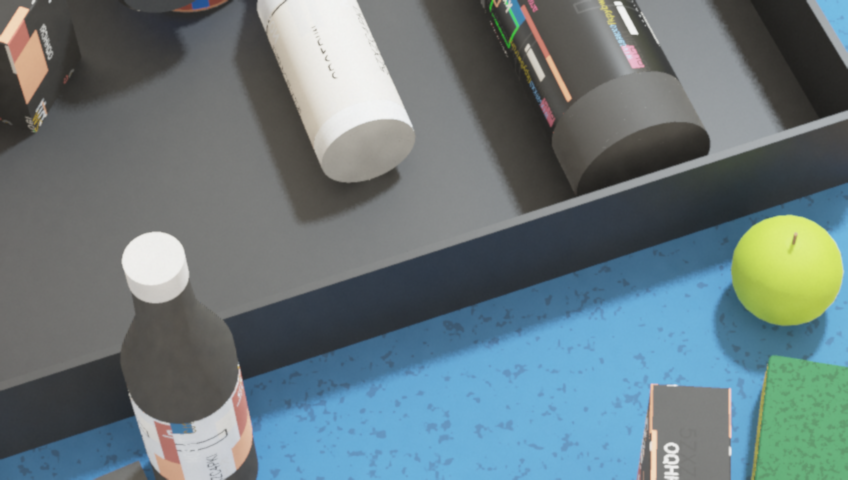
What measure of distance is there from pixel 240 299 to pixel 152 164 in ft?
0.39

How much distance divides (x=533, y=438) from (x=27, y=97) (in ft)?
1.27

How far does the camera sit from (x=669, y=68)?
4.039 ft

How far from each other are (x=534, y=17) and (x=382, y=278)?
0.20 m

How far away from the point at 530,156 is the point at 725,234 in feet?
0.44

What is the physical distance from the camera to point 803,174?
4.076 feet

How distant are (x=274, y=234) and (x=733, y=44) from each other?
33.0 centimetres

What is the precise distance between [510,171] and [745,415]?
0.22 meters

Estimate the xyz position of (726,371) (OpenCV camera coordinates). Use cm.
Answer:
(18.0, 7.8, 120.1)

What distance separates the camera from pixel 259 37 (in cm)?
134.0

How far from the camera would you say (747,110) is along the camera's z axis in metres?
1.30

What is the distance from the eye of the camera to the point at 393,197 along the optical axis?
4.164 ft

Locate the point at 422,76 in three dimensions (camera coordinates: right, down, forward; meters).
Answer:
(-0.001, -0.107, 1.320)

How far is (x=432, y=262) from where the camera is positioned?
1171 millimetres

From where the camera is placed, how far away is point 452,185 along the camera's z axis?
127.3 cm

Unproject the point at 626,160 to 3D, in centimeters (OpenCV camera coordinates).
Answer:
(12.1, -4.8, 120.8)

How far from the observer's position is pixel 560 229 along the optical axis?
3.912 feet

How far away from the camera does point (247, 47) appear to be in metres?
1.34
